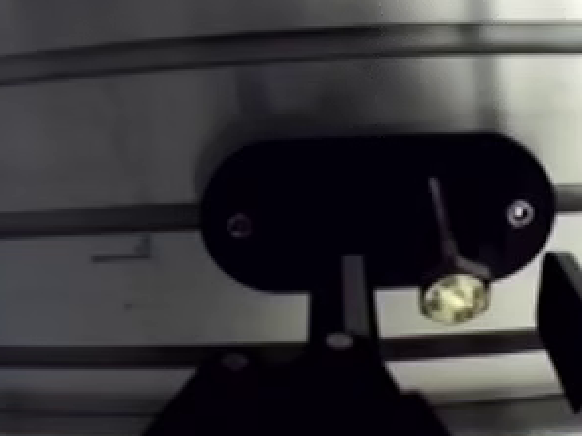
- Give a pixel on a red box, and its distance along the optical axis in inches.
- I can't spot any red box.
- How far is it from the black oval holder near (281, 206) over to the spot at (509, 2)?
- 3.4 inches.
